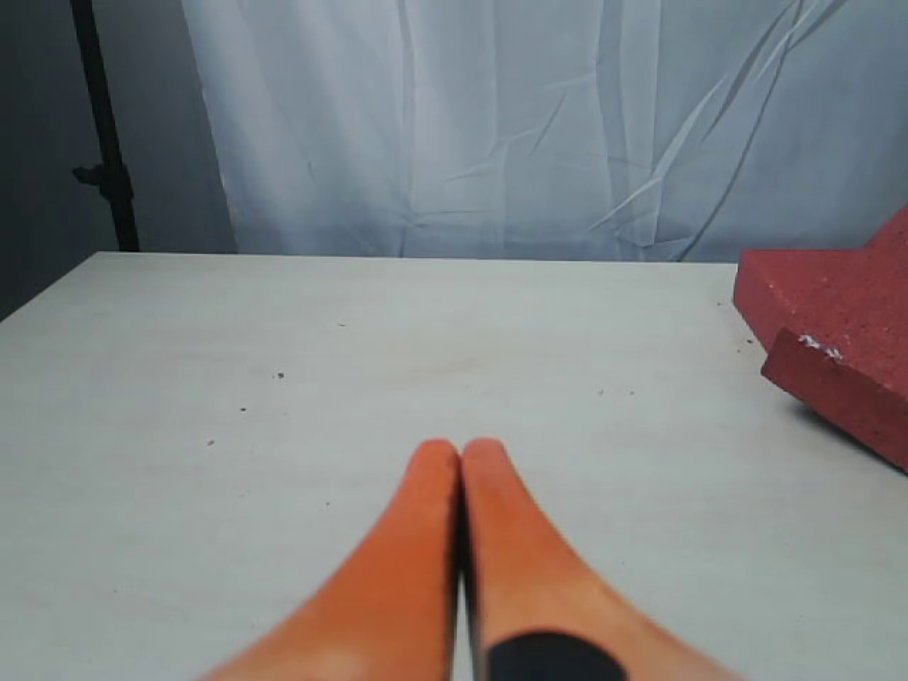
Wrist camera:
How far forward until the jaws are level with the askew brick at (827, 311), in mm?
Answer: About 352 mm.
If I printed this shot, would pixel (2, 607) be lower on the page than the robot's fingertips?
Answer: Yes.
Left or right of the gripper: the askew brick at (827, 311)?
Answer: Right.
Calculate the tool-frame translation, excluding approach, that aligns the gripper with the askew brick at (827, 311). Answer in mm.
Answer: Right by 256 mm; down by 100 mm.
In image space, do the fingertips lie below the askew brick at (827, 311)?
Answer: Yes.
